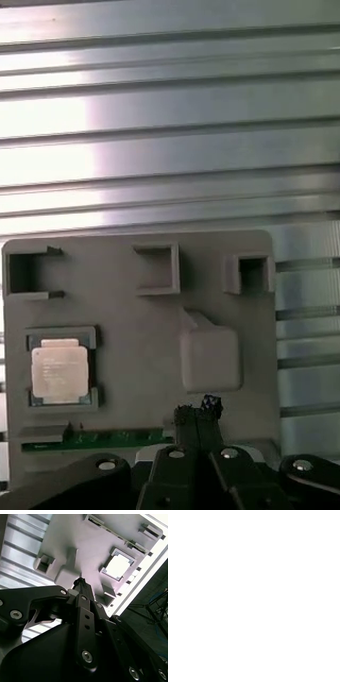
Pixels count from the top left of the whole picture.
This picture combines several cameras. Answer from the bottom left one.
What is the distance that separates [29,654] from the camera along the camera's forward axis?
0.194ft

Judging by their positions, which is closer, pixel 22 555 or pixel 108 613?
pixel 22 555

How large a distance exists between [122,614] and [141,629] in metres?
0.344

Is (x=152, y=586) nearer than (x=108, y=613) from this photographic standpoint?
No

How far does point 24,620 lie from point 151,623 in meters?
1.656

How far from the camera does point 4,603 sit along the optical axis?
7.4 centimetres

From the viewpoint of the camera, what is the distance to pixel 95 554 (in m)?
0.314

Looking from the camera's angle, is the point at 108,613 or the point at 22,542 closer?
the point at 22,542

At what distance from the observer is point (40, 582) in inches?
13.94

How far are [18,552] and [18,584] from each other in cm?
8.4

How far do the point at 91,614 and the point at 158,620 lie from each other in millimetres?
1138

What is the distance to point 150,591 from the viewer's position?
53.05 inches

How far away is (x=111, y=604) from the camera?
1.305 feet

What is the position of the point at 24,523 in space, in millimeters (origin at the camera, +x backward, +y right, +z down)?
(-280, -126, -156)

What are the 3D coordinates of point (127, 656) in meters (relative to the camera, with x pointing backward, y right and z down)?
(-0.078, 0.024, 0.032)

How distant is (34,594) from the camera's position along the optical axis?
0.095 metres

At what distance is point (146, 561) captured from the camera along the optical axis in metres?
0.333
